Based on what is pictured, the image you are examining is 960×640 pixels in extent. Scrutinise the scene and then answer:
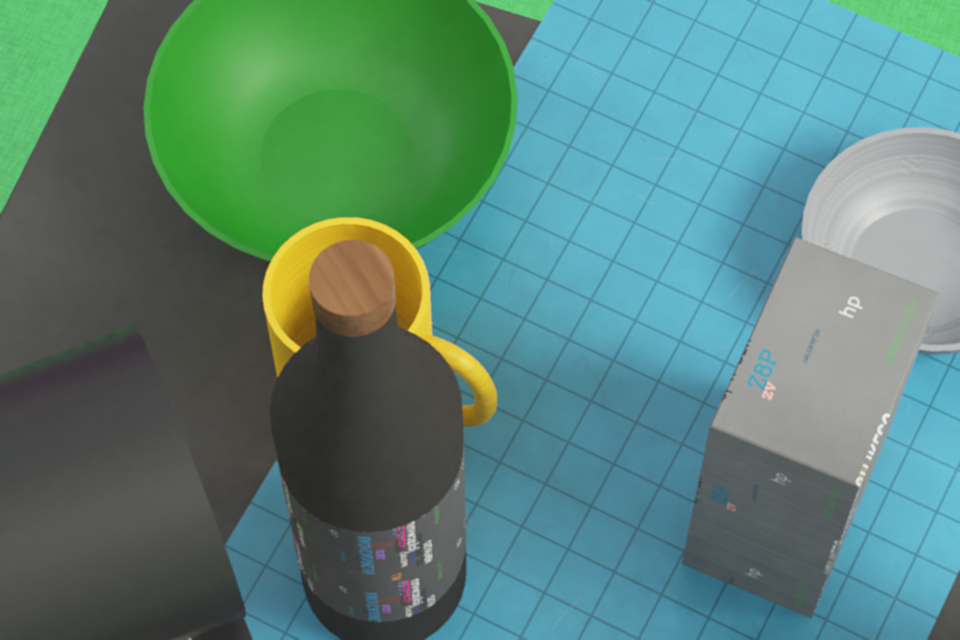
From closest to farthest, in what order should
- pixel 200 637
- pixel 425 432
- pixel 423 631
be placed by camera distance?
1. pixel 200 637
2. pixel 425 432
3. pixel 423 631

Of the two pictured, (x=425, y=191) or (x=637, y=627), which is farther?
(x=425, y=191)

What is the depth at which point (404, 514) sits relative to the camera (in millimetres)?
975

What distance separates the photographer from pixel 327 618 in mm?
1106

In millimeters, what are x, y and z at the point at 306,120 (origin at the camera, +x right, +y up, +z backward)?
(-87, 100, -1236)

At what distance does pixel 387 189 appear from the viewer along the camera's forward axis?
121.9 centimetres

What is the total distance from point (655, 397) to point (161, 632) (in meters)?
0.407

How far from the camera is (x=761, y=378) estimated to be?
1000 mm

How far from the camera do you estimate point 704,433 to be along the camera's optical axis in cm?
116.5

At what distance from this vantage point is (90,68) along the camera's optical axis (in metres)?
1.256

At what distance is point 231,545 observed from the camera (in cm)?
114.2

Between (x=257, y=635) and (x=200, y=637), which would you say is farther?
(x=257, y=635)

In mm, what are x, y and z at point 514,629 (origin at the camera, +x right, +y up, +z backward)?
(16, -141, -1123)

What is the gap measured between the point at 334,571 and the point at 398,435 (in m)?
0.123

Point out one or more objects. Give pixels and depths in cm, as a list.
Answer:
- bowl [329,115]: 123.7 cm
- box [804,424]: 99.1 cm

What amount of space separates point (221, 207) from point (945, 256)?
0.354m

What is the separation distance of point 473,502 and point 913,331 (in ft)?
0.798

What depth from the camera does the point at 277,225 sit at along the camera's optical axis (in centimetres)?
120.7
